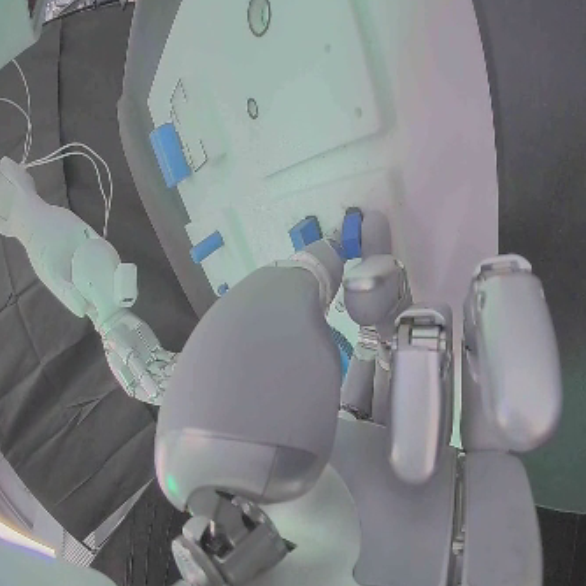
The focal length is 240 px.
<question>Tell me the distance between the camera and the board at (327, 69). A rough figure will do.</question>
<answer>10 centimeters.</answer>
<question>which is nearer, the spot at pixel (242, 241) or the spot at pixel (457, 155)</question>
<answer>The spot at pixel (457, 155).</answer>
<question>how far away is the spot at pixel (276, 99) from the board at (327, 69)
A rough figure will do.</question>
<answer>4 centimeters.</answer>
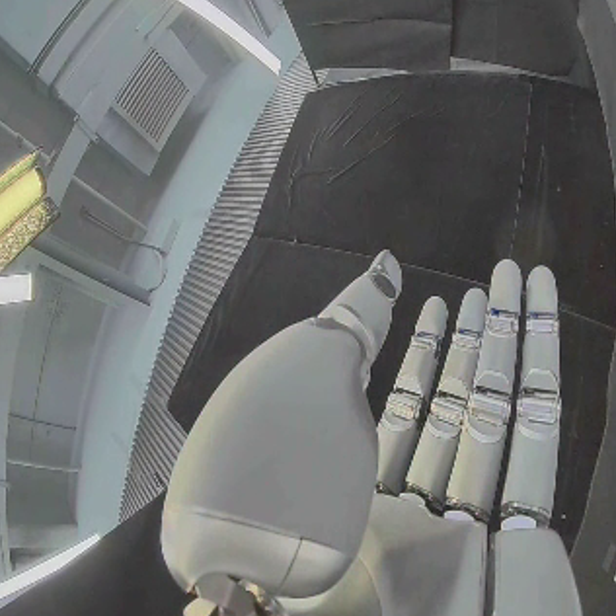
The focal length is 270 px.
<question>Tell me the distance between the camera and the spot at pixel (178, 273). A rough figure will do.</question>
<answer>157 centimeters.</answer>
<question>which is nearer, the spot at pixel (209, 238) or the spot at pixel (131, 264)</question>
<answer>The spot at pixel (209, 238).</answer>
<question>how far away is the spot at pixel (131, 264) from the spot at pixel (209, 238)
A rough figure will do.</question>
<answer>96 centimeters.</answer>
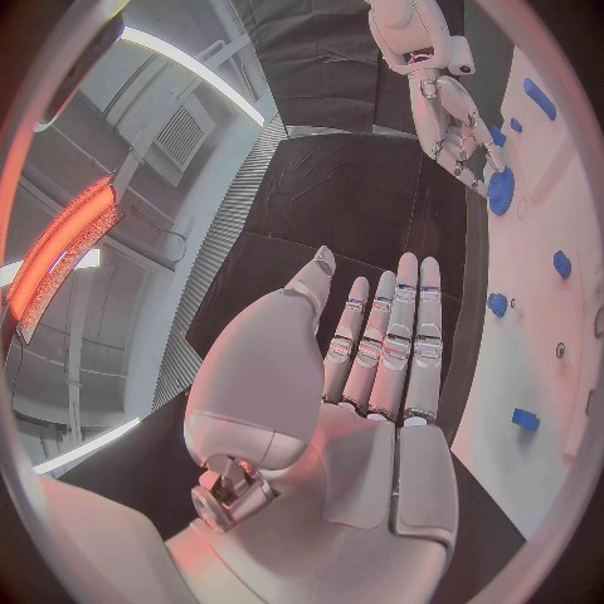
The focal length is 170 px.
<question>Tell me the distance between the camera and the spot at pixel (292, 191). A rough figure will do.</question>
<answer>101 centimeters.</answer>
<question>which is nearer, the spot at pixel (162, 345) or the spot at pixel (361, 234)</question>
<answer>The spot at pixel (361, 234).</answer>
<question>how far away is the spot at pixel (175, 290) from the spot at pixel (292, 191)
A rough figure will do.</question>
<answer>133 centimeters.</answer>
